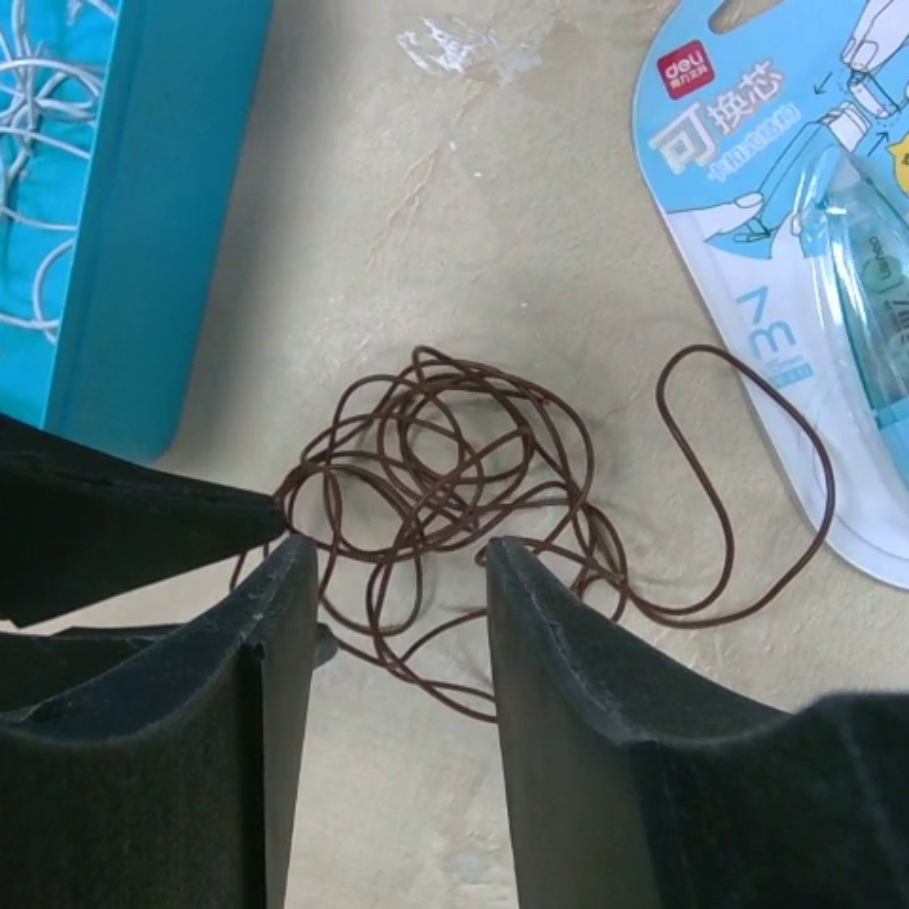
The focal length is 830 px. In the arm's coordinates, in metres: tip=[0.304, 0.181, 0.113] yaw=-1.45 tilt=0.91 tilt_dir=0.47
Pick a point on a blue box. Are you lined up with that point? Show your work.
Blue box: pixel (95, 387)
Going straight down, the gripper lands at: (545, 500)
Error right in the image ≈ -0.128 m
Error up in the image ≈ 0.034 m
Image right, in the arm's axes = (cos(yaw), sin(yaw)) = (cos(-1.45), sin(-1.45)) = (0.121, -0.993)
Image up, in the arm's axes = (-sin(yaw), cos(yaw)) = (0.993, 0.121)
Move = error right * image right + error up * image up = -0.128 * (0.121, -0.993) + 0.034 * (0.993, 0.121) = (0.018, 0.131) m
Target = tip + move = (0.304, 0.181) + (0.018, 0.131) = (0.322, 0.312) m
Length of the move = sqrt(0.018^2 + 0.131^2) = 0.132 m
Lined up (within 0.02 m)? 0.132 >= 0.02, so no
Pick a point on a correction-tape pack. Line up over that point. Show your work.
Correction-tape pack: pixel (837, 165)
Going straight down, the gripper lands at: (545, 500)
Error right in the image ≈ 0.074 m
Error up in the image ≈ 0.085 m
Image right, in the arm's axes = (cos(yaw), sin(yaw)) = (cos(-1.45), sin(-1.45)) = (0.121, -0.993)
Image up, in the arm's axes = (-sin(yaw), cos(yaw)) = (0.993, 0.121)
Move = error right * image right + error up * image up = 0.074 * (0.121, -0.993) + 0.085 * (0.993, 0.121) = (0.093, -0.063) m
Target = tip + move = (0.304, 0.181) + (0.093, -0.063) = (0.397, 0.118) m
Length of the move = sqrt(0.093^2 + (-0.063)^2) = 0.112 m
Lined up already (within 0.02 m)? 0.112 >= 0.02, so no
